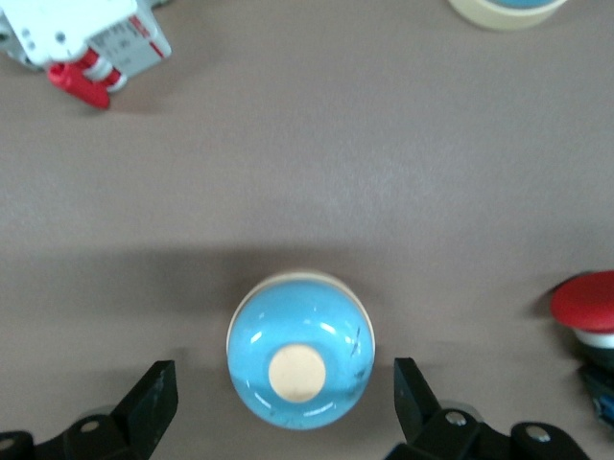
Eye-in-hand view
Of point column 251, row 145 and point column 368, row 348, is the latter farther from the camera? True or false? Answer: false
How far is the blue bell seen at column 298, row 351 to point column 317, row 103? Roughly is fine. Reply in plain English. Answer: Between the blue bell seen at column 298, row 351 and point column 317, row 103, the distance is 108 mm.
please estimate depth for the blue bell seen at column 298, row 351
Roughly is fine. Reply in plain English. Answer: The blue bell seen at column 298, row 351 has a depth from the camera of 133 mm.
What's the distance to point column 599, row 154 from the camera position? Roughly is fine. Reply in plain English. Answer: Along the camera's viewing axis, point column 599, row 154 is 169 mm out.
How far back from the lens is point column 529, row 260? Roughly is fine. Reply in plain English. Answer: The distance between the lens and point column 529, row 260 is 169 mm.
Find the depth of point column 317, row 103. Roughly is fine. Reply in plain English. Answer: Point column 317, row 103 lies at roughly 168 mm from the camera.
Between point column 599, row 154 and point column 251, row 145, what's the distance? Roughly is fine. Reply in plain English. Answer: As the crow flies, point column 599, row 154 to point column 251, row 145 is 160 mm.
